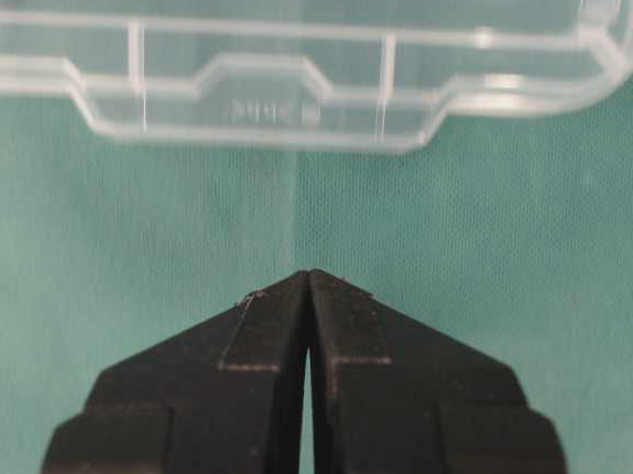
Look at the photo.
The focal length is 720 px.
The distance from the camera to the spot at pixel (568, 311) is 8.2 in.
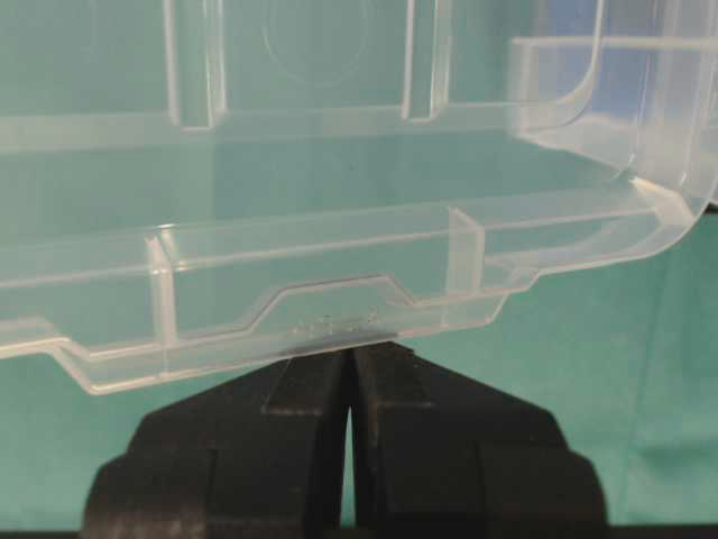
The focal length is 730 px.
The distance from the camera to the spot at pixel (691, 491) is 17.6 in.
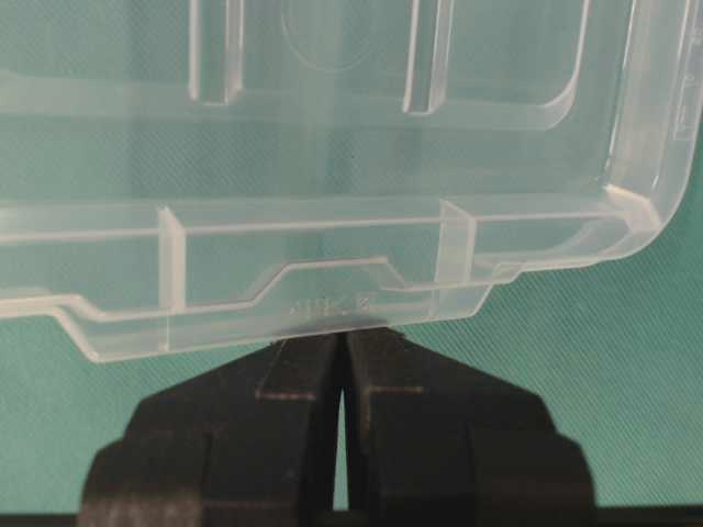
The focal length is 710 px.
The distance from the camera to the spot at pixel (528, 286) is 8.4 in.
